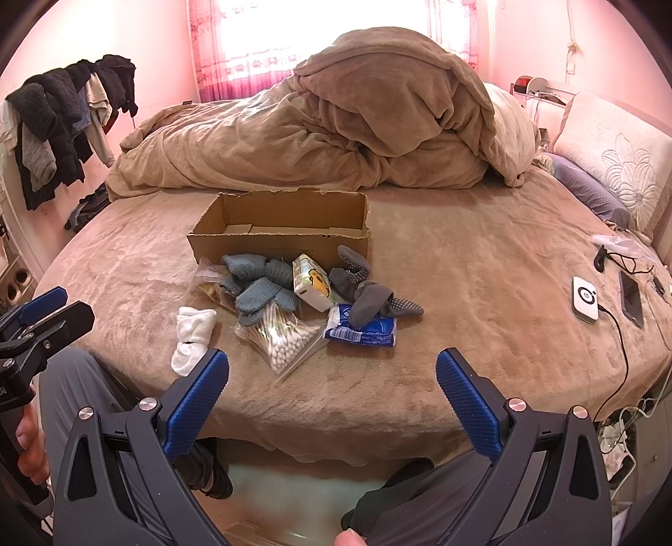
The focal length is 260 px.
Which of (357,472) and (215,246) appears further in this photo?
(357,472)

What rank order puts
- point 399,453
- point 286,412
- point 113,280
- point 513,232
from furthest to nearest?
1. point 513,232
2. point 113,280
3. point 399,453
4. point 286,412

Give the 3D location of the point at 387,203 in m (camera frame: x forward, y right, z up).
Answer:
(0.504, 0.112, 0.145)

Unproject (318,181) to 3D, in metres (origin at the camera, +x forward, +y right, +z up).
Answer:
(0.549, -0.029, 0.209)

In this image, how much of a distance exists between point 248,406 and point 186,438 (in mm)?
208

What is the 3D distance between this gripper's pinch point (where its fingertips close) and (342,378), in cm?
14.9

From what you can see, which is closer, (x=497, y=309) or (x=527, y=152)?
(x=497, y=309)

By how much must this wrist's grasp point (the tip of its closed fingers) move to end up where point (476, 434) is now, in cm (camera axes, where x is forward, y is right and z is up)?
(-6.2, 5.0, -1.9)

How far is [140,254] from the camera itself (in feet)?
1.34

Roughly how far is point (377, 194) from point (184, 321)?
0.45 metres

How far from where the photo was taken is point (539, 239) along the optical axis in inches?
16.14

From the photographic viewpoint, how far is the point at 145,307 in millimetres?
318

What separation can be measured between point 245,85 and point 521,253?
119.41 inches

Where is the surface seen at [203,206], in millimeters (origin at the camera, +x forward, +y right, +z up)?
(535, -299, 161)

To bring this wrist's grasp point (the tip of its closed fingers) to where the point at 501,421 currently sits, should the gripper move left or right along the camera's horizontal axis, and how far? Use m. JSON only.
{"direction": "right", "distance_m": 0.052}

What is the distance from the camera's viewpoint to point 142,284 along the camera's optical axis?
35.0 centimetres

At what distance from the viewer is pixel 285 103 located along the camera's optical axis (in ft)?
1.56

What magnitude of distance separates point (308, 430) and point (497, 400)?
239 millimetres

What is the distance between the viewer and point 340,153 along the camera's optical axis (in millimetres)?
537

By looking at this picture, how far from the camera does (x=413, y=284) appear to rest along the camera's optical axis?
33.7 centimetres

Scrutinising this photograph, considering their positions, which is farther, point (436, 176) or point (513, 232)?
point (436, 176)

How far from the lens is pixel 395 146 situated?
47.4cm

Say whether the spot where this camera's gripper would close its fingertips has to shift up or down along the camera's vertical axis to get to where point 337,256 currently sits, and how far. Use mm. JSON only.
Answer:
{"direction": "up", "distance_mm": 60}

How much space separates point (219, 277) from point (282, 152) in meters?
0.34

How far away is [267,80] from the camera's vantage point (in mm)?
2143

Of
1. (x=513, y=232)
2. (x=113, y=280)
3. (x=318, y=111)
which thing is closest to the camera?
(x=113, y=280)

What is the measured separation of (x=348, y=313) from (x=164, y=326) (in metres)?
0.25
